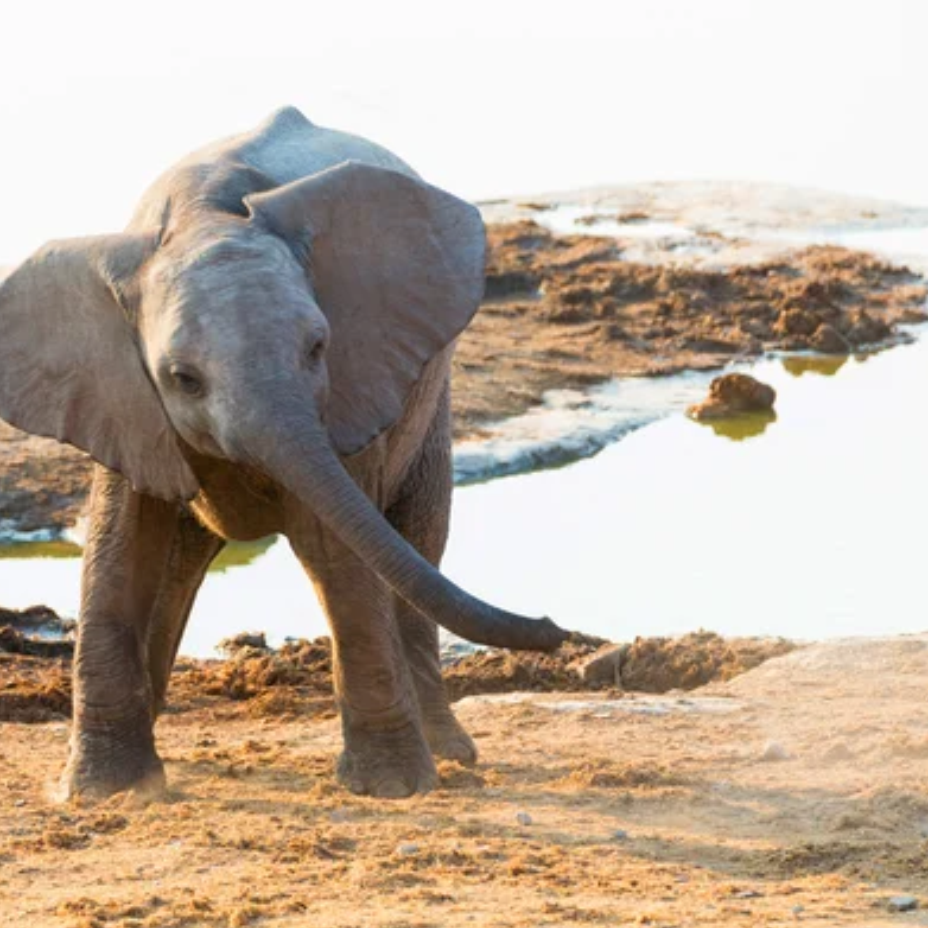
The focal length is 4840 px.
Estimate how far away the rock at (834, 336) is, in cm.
3568.7
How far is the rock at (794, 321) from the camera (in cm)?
3618.7
